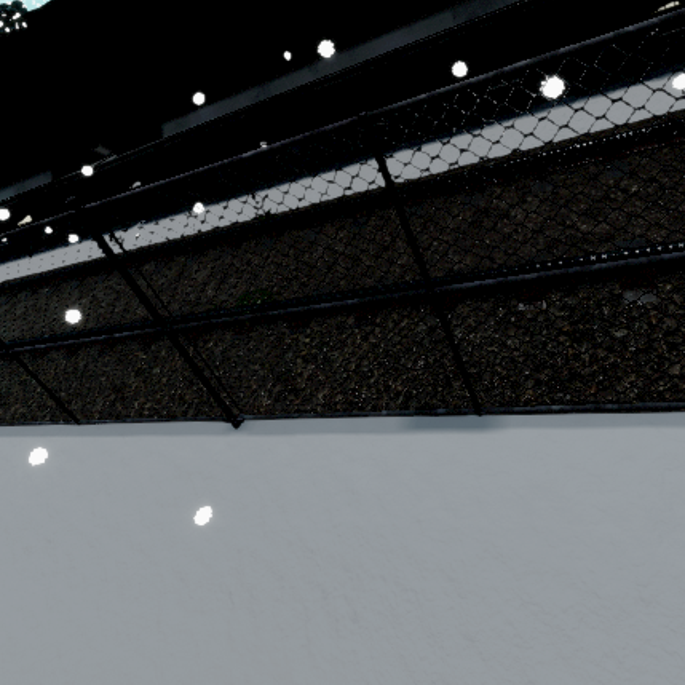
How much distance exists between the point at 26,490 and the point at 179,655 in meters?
2.89

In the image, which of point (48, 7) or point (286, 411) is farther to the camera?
point (48, 7)

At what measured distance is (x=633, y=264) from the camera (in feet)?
7.68

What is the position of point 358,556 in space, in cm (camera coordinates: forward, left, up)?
(319, -10, -123)

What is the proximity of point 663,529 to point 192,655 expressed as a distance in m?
2.86

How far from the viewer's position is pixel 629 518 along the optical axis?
8.63 ft

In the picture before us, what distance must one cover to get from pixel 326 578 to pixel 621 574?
5.35 ft

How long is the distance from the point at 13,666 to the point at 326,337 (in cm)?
329

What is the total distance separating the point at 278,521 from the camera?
3813mm

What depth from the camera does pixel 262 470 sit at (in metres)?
4.10

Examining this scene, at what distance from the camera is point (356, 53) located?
22.6ft

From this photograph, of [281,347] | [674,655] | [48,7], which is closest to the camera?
[674,655]

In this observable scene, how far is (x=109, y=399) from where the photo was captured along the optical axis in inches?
222

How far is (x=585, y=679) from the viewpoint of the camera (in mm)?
2344

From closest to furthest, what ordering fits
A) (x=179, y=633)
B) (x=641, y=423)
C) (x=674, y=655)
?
(x=674, y=655), (x=641, y=423), (x=179, y=633)

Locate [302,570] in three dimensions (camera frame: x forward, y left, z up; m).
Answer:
(3.46, 0.25, -1.42)

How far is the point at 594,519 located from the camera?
2689 mm

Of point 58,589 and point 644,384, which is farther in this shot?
point 58,589

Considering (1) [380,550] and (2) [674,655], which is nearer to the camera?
(2) [674,655]

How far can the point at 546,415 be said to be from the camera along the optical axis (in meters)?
3.28

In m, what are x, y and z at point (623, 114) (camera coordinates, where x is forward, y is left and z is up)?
(5.73, -3.36, 2.73)

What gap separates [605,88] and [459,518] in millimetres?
6106

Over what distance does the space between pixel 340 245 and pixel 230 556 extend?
3535 mm
